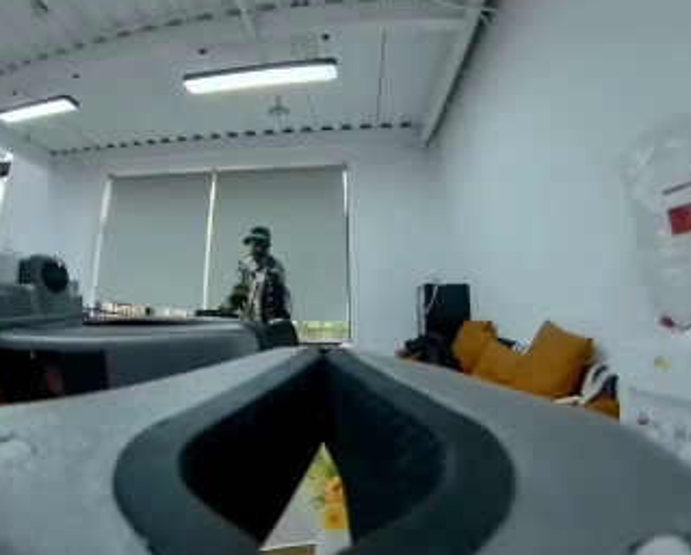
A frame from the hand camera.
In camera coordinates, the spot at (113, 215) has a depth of 3982 mm.
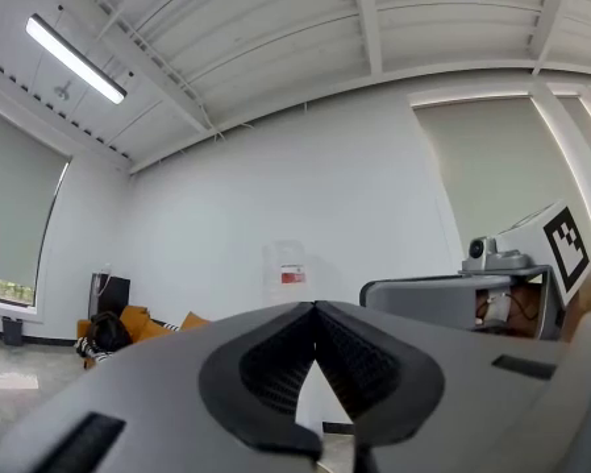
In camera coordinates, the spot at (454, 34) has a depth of 880 mm.
